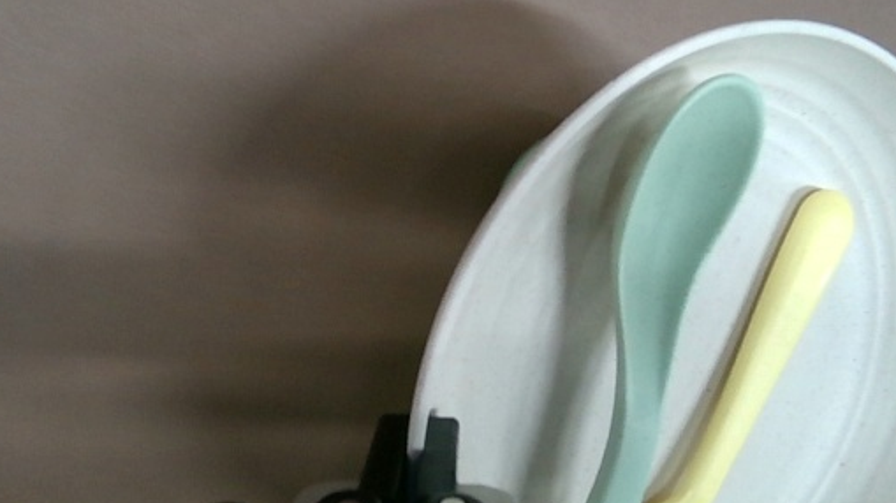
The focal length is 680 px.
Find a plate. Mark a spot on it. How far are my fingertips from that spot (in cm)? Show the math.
Where the fingertips would meet: at (416, 483), depth ≈ 16.4 cm
Plate: at (828, 489), depth ≈ 22.5 cm
Ahead = object depth − fingertip depth = 22.5 − 16.4 = 6.1 cm
Right of the fingertips ≈ 13.3 cm
Down from the fingertips ≈ 2.6 cm
Distance = √(ahead² + right² + down²) = √(6.1² + 13.3² + 2.6²) = 14.9 cm
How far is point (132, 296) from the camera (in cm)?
20.0
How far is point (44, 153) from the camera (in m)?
0.182
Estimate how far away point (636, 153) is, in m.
0.167
